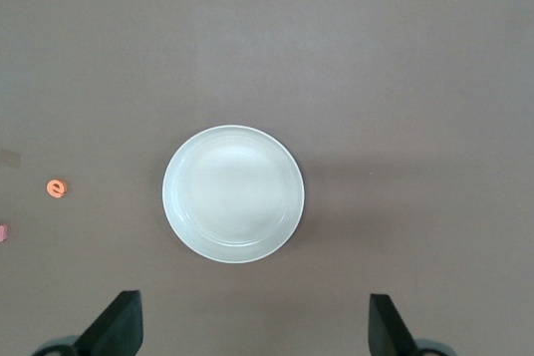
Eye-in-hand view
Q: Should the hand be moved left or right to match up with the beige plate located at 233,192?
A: left
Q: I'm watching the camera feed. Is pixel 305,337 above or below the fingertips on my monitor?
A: below
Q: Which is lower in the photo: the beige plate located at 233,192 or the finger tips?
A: the finger tips
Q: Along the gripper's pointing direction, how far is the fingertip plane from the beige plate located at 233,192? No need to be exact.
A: about 395 mm
